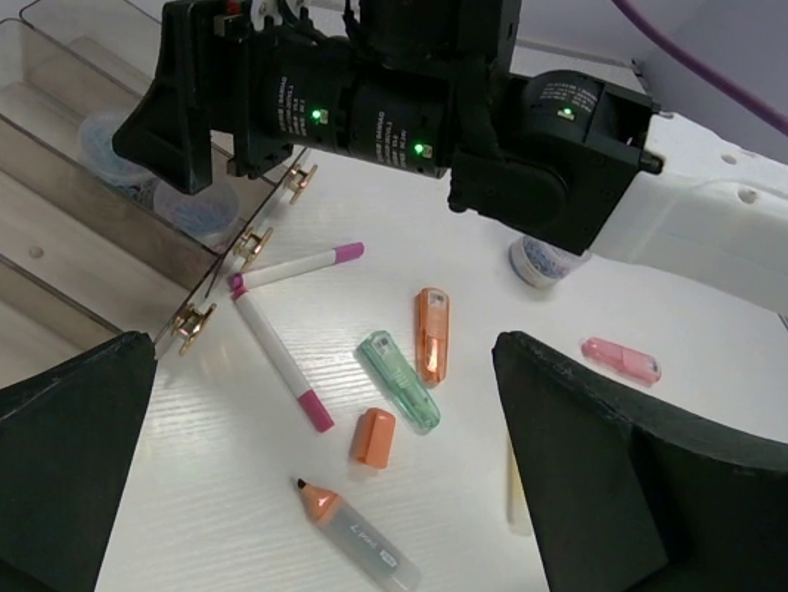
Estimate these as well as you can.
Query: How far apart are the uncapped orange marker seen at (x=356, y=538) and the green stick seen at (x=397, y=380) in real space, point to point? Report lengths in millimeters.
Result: approximately 119 mm
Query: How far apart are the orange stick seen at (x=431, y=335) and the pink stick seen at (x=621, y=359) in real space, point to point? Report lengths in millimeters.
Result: approximately 215 mm
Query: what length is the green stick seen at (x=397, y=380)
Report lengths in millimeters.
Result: approximately 85 mm
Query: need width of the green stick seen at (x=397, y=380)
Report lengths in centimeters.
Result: approximately 2.8 cm
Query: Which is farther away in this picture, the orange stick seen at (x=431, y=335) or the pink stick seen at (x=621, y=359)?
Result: the pink stick
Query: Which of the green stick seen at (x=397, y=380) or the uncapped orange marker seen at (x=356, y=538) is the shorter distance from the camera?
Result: the uncapped orange marker
